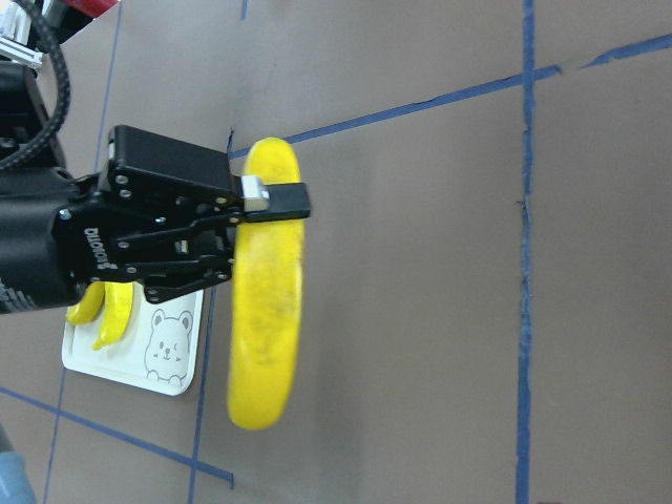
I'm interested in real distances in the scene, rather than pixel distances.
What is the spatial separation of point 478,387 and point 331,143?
29.3cm

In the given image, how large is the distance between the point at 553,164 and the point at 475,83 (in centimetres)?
10.9

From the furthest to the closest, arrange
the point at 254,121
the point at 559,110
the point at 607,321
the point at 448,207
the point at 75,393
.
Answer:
1. the point at 75,393
2. the point at 254,121
3. the point at 448,207
4. the point at 559,110
5. the point at 607,321

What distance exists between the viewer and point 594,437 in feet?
1.12

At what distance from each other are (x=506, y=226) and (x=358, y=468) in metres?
0.26

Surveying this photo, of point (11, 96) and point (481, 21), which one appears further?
point (481, 21)

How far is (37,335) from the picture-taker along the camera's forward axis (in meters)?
0.85

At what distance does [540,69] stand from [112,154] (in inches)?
13.50

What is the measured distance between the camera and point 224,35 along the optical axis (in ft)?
2.24

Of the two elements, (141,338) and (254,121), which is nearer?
(254,121)

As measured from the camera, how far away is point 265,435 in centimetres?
51.7

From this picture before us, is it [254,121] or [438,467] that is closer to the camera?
[438,467]

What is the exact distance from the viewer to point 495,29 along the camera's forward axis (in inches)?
17.30

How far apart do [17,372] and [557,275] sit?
3.021 ft

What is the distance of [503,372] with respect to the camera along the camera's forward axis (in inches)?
15.16

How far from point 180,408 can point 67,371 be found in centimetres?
28.7

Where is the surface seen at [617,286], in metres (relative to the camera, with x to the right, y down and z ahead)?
(0.202, 0.026, 0.349)

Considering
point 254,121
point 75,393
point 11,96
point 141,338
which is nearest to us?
point 11,96

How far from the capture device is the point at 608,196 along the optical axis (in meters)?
0.36

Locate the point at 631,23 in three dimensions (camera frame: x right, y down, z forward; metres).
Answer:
(0.226, -0.174, 0.371)

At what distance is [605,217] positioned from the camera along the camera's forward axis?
1.184 ft

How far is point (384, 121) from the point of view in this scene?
0.49 metres

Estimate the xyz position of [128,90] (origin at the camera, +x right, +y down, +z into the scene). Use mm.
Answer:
(-353, -270, 820)
